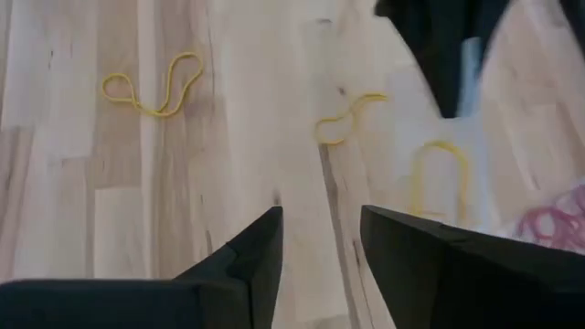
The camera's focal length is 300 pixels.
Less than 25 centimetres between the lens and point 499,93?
nope
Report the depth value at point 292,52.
roughly 33.8 centimetres
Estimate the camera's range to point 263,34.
roughly 34.1 centimetres
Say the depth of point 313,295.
roughly 27.2 centimetres
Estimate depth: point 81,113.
roughly 29.9 centimetres
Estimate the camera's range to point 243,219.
roughly 28.5 centimetres
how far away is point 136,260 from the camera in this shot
roughly 26.8 centimetres
